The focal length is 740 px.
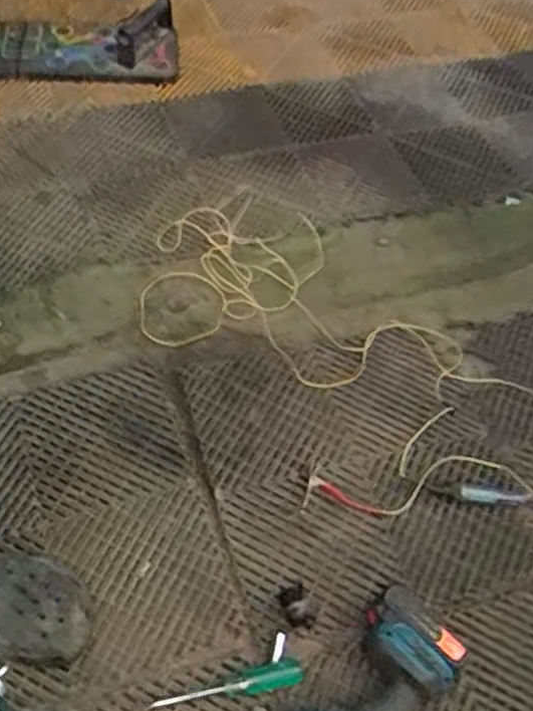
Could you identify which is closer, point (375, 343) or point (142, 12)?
point (375, 343)

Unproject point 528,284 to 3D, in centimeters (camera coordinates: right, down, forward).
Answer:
(43.0, -11.7, 124.2)

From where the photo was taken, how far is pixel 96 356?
110.3cm

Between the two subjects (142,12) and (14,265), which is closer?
(14,265)

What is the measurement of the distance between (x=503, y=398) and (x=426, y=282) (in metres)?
0.253

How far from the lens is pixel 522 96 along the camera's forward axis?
63.72 inches

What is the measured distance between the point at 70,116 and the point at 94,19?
29.6 cm

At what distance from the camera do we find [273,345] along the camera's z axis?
1145mm

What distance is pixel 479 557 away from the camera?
958mm

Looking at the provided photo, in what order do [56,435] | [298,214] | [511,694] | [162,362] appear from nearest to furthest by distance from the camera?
[511,694], [56,435], [162,362], [298,214]

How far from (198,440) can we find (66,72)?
88.2cm

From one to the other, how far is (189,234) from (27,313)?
295 mm

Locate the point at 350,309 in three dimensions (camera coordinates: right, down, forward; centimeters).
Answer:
(13.6, -7.5, 121.2)

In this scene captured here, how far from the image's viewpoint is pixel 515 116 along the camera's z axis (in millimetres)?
1639

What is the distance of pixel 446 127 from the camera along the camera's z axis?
5.154 feet

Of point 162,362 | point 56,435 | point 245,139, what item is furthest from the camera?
point 245,139

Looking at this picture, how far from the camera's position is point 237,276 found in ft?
3.932

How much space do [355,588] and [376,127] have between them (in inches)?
36.95

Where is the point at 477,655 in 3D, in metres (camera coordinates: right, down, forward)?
(0.247, 0.351, 0.895)

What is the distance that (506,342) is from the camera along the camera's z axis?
1.175 metres

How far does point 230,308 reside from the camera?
3.838ft

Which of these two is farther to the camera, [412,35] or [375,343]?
[412,35]

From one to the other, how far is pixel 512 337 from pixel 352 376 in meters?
0.273
